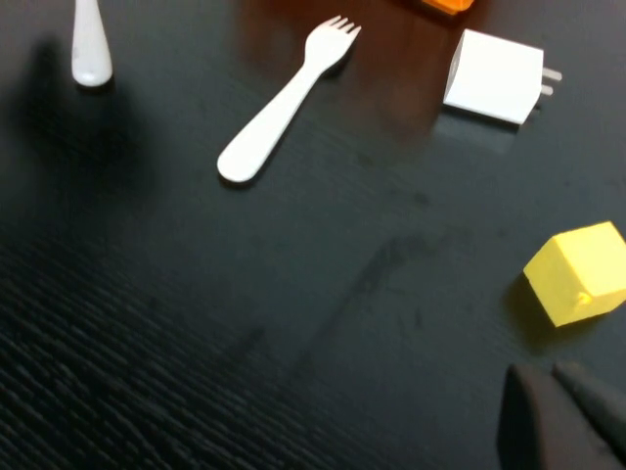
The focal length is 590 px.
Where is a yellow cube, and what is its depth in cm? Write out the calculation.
Pixel: (577, 272)
Edges: (566, 231), (591, 316)
Size in the image = √((591 − 566)² + (316 − 231)²) = 89 px
Actual size ≈ 4.7 cm
Depth = focal length × actual size / size in the image = 590 × 4.7 / 89 = 31.2 cm
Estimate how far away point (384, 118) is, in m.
0.375
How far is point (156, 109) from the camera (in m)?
0.352
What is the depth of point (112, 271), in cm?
29.4
